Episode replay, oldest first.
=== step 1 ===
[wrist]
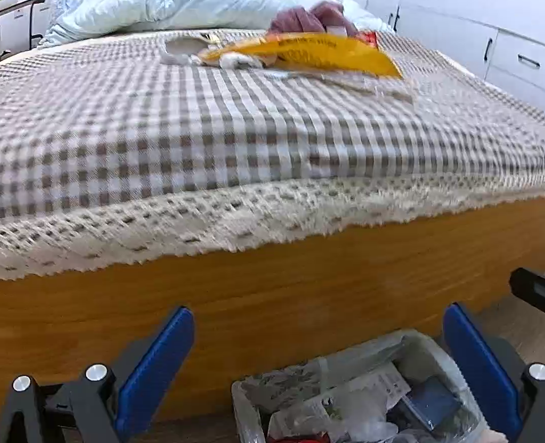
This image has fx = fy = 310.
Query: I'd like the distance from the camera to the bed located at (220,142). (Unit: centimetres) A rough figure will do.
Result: About 18 centimeters.
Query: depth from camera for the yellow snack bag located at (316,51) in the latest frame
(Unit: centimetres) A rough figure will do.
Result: About 26 centimeters.
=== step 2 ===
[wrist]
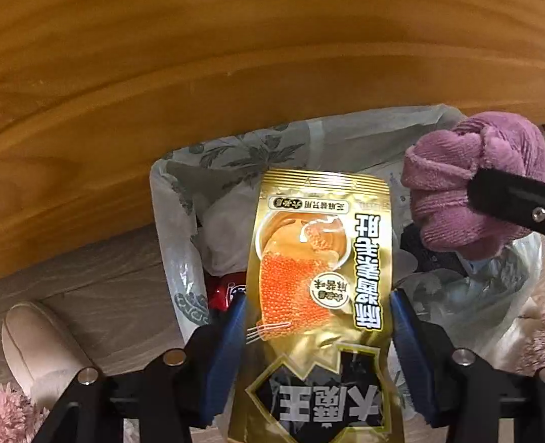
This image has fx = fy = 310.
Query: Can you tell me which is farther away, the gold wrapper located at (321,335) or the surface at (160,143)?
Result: The surface at (160,143).
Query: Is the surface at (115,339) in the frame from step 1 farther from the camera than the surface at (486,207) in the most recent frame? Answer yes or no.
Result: Yes.
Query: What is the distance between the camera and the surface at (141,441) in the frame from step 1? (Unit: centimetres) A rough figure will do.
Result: About 38 centimeters.
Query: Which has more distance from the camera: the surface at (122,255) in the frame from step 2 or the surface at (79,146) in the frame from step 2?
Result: The surface at (122,255) in the frame from step 2.
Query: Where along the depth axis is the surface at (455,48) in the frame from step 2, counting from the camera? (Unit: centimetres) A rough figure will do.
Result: About 15 centimeters.
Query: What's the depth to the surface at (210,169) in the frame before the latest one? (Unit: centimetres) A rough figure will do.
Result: About 17 centimeters.
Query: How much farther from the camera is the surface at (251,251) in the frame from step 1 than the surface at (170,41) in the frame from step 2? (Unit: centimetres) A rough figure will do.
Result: 10 centimeters.
